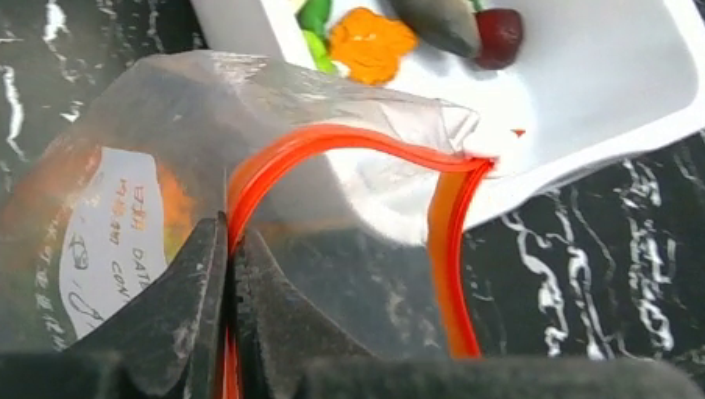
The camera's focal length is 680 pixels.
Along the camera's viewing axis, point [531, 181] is 39.2 centimetres out.
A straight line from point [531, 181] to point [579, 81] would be 20.4 centimetres long.
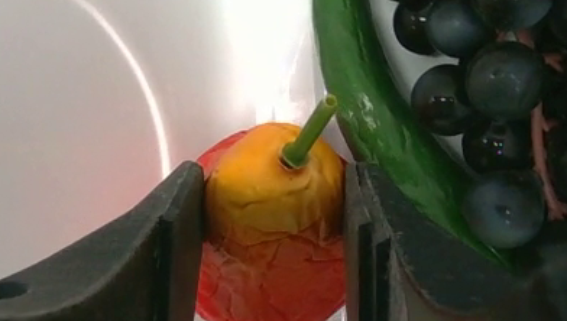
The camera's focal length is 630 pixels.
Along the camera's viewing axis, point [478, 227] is 14.8 centimetres out.
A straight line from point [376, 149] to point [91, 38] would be 8.1 centimetres long.
